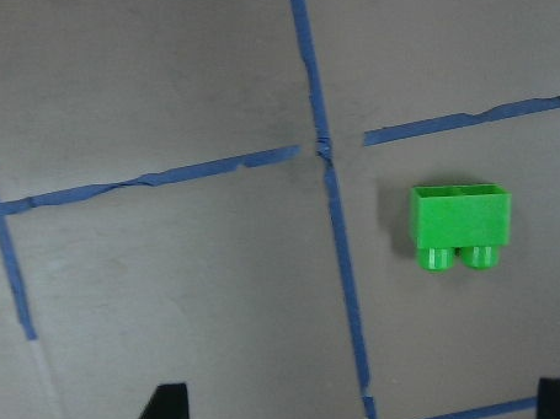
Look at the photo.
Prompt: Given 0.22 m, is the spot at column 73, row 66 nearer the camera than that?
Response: No

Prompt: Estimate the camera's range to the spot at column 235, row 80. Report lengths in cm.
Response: 39.5 cm

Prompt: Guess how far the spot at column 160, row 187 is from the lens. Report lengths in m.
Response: 0.415 m

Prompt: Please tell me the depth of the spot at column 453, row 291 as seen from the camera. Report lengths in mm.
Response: 432 mm

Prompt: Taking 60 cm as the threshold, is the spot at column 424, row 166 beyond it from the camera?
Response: No

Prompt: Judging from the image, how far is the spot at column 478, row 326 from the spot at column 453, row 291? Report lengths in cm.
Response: 3.6 cm

